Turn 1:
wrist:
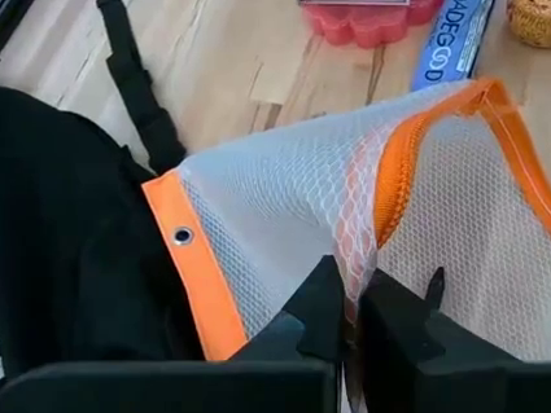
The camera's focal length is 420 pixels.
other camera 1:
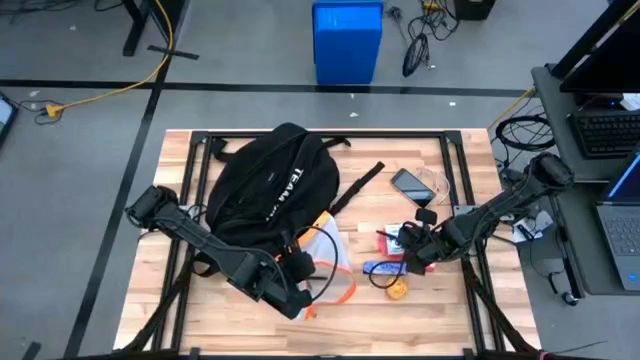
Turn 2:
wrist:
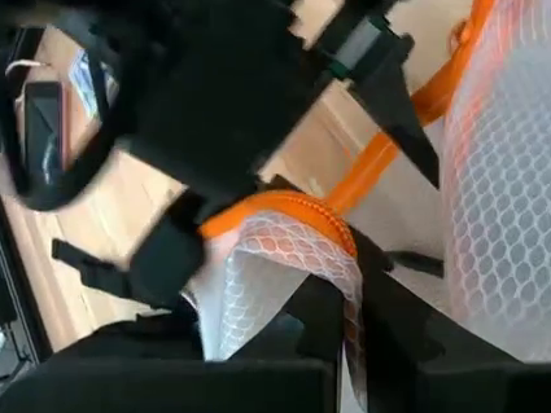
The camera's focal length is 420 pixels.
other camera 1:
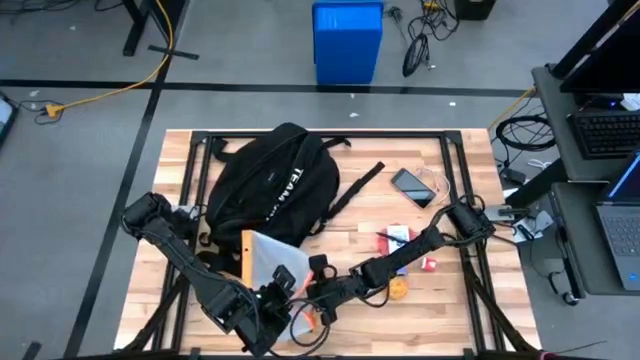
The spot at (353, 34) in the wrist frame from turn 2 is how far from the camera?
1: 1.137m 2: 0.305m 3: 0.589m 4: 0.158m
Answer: 4
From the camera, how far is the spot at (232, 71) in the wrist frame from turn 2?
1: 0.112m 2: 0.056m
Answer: 1
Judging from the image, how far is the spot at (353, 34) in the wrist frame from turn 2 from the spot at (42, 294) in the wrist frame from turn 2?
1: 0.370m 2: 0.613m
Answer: 2
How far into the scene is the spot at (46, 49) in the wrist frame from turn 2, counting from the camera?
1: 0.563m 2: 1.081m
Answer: 1
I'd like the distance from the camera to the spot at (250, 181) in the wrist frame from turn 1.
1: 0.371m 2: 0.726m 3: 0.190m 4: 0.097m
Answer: 3
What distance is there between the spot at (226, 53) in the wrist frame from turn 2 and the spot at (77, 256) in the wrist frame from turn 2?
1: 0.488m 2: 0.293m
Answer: 1
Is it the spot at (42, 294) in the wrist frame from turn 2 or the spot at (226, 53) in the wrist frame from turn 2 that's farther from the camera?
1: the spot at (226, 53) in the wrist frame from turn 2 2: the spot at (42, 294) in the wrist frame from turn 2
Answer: 2
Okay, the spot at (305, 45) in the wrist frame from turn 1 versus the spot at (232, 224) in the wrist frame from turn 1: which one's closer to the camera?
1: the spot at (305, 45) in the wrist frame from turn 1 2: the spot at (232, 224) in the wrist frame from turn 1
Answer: 2
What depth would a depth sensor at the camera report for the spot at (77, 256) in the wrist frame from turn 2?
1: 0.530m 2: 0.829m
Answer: 1
